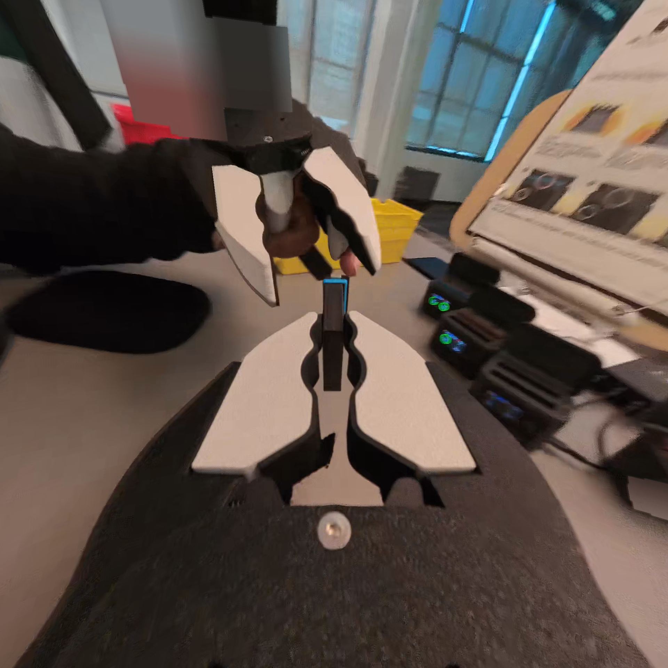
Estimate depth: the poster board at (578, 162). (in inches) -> That's 13.9 inches.
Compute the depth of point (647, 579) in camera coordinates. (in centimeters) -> The camera is 19.1 centimeters from point (647, 579).
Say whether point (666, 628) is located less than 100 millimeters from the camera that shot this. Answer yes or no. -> No.
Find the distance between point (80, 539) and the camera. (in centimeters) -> Somewhere near 16.5 centimeters.
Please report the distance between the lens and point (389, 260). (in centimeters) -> 57.6 centimeters, roughly.
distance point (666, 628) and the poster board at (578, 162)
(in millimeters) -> I get 446 millimeters.
